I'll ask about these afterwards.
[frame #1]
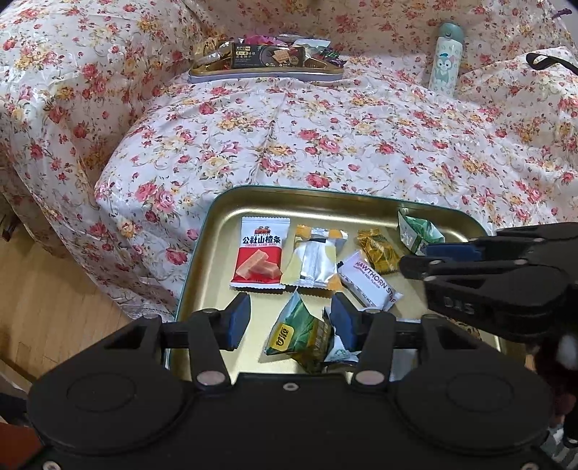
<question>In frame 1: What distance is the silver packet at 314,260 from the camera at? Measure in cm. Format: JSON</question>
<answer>{"result_cm": 24.1}</answer>
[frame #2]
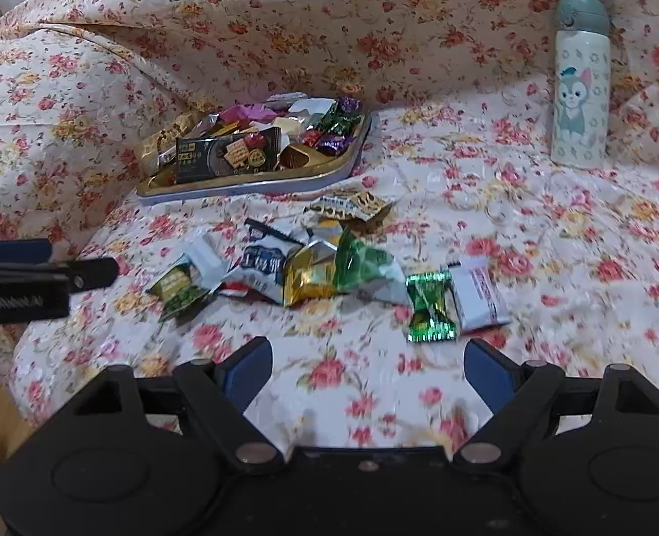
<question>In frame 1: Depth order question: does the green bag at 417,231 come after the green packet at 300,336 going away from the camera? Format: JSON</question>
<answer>{"result": true}</answer>
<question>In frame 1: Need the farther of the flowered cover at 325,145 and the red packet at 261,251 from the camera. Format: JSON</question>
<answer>{"result": "flowered cover"}</answer>
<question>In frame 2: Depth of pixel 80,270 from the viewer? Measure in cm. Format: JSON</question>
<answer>{"result_cm": 17.8}</answer>
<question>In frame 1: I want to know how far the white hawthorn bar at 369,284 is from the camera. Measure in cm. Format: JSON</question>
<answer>{"result_cm": 23.5}</answer>
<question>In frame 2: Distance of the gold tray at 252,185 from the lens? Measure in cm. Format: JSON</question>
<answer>{"result_cm": 40.2}</answer>
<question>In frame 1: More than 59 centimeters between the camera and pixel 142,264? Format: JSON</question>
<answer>{"result": false}</answer>
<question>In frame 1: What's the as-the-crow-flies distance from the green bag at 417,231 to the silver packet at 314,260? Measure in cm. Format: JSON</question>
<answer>{"result_cm": 11.2}</answer>
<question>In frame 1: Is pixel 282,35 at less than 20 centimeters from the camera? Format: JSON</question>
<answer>{"result": false}</answer>
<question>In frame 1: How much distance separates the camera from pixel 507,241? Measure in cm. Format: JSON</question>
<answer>{"result_cm": 14.6}</answer>
